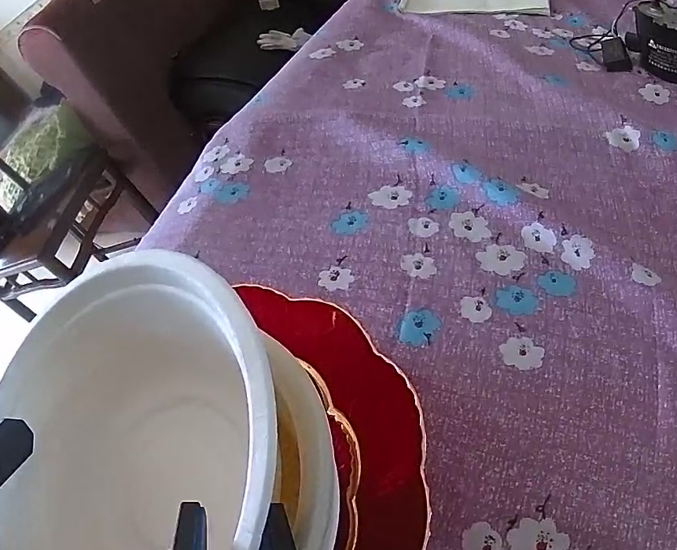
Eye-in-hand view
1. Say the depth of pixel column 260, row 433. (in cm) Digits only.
10.2
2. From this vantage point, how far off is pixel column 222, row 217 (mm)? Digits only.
340
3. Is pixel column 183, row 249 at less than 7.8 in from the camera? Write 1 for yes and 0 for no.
0
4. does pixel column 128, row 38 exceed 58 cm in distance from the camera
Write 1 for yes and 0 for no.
1
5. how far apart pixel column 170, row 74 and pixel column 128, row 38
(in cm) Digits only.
18.6
